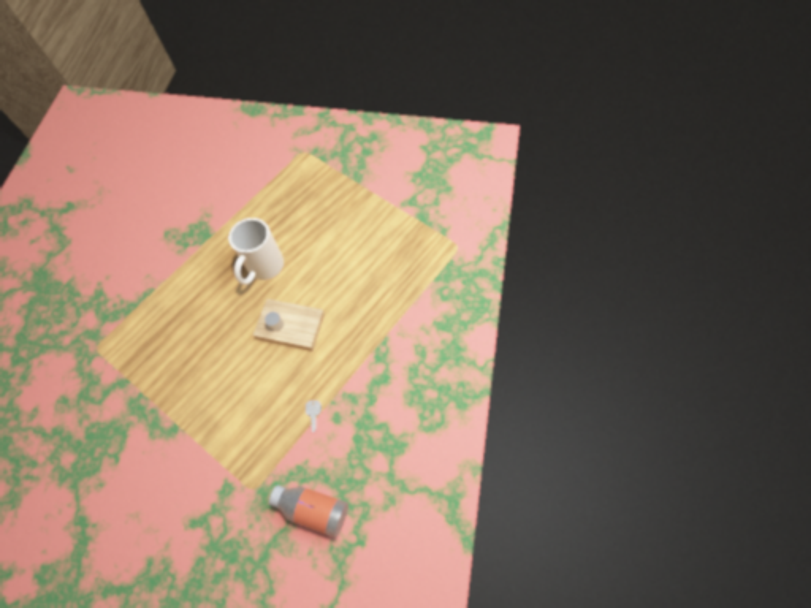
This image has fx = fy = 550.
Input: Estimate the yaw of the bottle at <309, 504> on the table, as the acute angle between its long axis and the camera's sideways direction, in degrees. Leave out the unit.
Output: 18
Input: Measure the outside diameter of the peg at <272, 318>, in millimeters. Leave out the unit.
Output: 26
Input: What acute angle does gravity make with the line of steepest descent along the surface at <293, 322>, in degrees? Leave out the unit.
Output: 90
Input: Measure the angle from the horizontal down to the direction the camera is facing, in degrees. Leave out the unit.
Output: 64
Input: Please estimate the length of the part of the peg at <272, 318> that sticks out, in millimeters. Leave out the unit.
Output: 28
